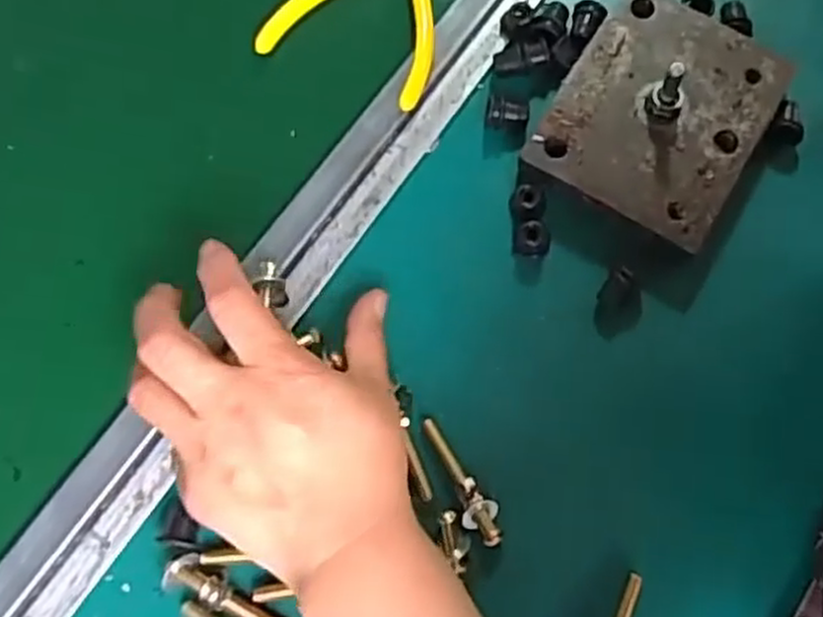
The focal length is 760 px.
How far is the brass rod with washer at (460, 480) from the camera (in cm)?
35.1
